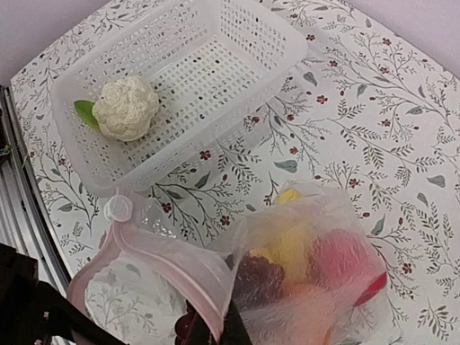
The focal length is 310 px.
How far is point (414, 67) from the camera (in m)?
0.44
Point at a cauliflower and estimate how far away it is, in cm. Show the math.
Pixel: (125, 108)
Edges: (110, 137), (139, 79)
Apparent size = √((139 - 110)² + (137 - 79)²) = 65 px
Physical size ≈ 10.0 cm
Depth = focal length · physical size / apparent size = 310 · 10.0 / 65 = 47.7 cm
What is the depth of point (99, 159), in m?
0.42
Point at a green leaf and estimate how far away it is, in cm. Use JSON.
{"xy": [83, 106], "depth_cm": 46.2}
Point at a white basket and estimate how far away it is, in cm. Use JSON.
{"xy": [213, 51], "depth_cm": 54.1}
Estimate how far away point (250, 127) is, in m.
0.46
